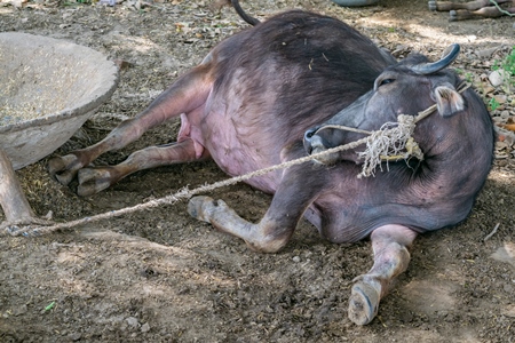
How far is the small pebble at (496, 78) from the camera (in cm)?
597.7
